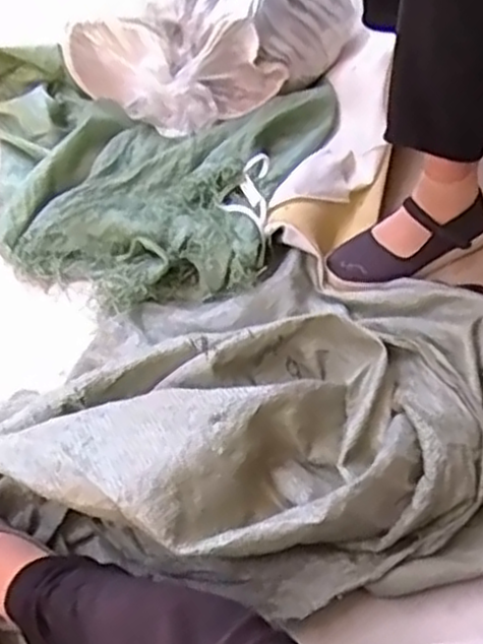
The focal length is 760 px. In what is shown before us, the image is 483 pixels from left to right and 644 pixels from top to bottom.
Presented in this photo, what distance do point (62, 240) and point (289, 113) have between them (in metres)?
0.400

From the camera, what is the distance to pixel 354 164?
1.140 meters

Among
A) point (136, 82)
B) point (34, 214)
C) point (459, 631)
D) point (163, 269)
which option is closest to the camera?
point (459, 631)

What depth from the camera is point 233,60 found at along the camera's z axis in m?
1.186

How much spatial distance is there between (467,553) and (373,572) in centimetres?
9.9

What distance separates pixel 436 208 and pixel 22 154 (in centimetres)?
69.0

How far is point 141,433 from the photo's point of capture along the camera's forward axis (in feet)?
2.340

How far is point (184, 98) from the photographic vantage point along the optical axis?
3.963 feet

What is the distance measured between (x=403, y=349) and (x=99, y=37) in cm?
73.4

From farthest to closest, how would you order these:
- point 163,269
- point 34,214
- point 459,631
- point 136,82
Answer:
1. point 136,82
2. point 34,214
3. point 163,269
4. point 459,631

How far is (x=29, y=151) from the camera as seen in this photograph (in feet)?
4.155

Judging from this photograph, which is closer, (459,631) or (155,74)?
(459,631)

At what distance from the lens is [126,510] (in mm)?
657

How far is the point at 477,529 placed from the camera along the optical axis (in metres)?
0.752

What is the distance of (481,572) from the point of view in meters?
0.720

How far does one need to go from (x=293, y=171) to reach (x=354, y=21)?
16.73 inches

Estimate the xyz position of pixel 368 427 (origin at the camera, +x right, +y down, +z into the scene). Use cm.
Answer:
(12.7, 10.5, 74.3)

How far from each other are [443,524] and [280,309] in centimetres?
34.1

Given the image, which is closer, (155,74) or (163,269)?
(163,269)

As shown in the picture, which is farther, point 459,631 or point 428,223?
point 428,223

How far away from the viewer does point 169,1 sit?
119.8cm

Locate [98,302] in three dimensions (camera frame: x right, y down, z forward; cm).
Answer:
(-19.0, -2.6, 102.3)

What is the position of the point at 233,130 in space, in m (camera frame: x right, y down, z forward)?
(-0.012, -0.293, 1.174)
